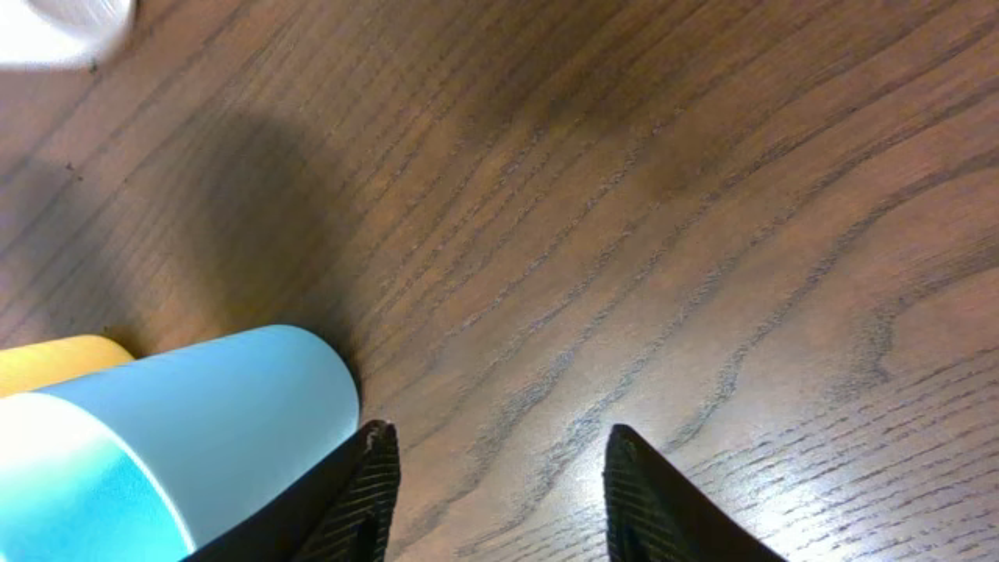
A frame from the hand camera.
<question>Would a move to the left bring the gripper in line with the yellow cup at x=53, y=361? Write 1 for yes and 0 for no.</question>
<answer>1</answer>
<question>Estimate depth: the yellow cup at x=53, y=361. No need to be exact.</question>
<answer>8 inches.</answer>
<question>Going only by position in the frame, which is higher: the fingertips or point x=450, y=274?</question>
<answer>Point x=450, y=274.</answer>
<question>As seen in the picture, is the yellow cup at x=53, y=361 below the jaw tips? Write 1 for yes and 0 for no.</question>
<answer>0.</answer>
